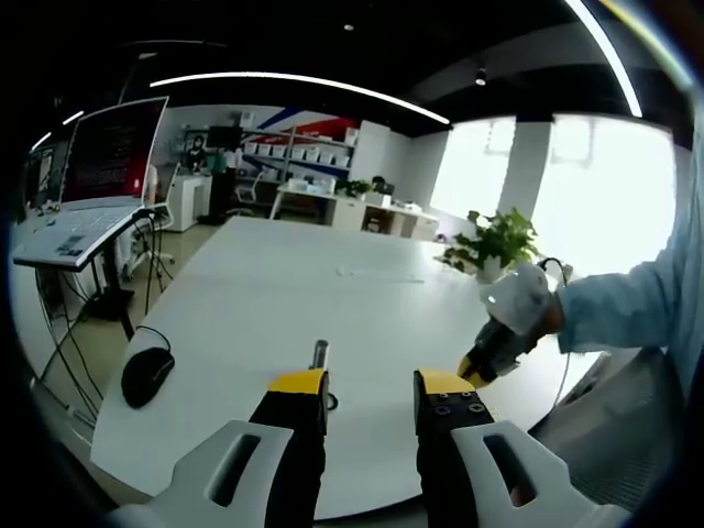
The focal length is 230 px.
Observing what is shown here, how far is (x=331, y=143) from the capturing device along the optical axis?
4.899 m

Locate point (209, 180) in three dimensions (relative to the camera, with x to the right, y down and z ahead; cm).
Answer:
(-256.3, -143.0, 295.5)

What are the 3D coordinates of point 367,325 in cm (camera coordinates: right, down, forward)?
(0.2, 11.6, 47.0)

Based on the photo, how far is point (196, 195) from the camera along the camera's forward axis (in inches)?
110.39

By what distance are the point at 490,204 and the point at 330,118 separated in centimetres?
421.3

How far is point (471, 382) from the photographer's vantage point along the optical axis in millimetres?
266

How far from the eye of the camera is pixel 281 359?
0.323 metres

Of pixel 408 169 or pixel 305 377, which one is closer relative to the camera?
pixel 305 377

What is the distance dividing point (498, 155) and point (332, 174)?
3.652 metres

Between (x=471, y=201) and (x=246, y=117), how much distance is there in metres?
5.204

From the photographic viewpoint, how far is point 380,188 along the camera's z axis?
3872 millimetres

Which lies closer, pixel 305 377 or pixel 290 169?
pixel 305 377

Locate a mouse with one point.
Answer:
(146, 376)

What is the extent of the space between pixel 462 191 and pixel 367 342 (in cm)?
392.7

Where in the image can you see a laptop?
(83, 220)

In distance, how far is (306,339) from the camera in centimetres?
38.3

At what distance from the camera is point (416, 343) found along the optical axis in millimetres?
443

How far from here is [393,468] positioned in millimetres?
195

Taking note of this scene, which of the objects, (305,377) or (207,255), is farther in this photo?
(207,255)
